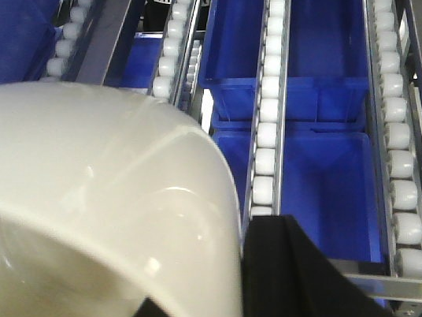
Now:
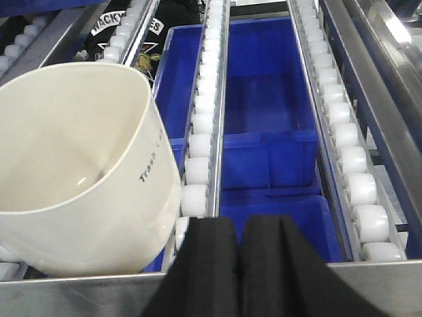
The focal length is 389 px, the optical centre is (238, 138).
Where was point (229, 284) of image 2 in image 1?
on the gripper
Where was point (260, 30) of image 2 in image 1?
out of view
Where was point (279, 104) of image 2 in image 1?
[333, 30]
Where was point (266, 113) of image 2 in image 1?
[319, 40]
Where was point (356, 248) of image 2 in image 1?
[393, 249]
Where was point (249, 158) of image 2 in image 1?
[300, 97]
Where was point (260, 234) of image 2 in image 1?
on the gripper
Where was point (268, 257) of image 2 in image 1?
on the gripper
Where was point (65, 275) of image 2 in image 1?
hidden
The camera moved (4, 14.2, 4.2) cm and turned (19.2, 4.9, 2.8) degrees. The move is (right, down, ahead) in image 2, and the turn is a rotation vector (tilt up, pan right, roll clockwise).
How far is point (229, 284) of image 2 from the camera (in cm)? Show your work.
Match in image 1: it moves with the camera, so can't triangulate
Depth by eye ≈ 8.5 cm
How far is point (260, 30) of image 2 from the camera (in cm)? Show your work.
Match in image 1: out of view, so can't triangulate
Depth by eye ≈ 100.1 cm
